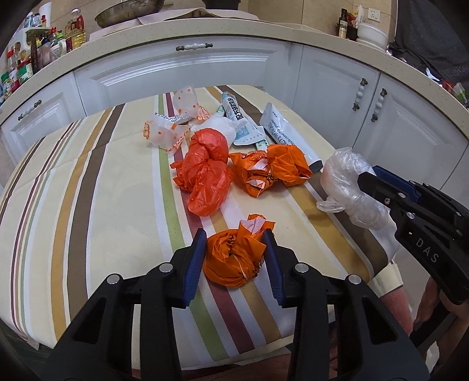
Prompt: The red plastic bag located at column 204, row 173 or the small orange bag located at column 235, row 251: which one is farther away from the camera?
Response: the red plastic bag

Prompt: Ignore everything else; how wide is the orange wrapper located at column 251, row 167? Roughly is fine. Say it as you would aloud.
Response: thirty-one millimetres

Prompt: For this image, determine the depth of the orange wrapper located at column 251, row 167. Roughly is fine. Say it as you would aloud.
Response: one hundred fifty-eight millimetres

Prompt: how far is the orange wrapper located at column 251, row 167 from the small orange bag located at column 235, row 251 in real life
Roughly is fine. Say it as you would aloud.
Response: seventy-six millimetres

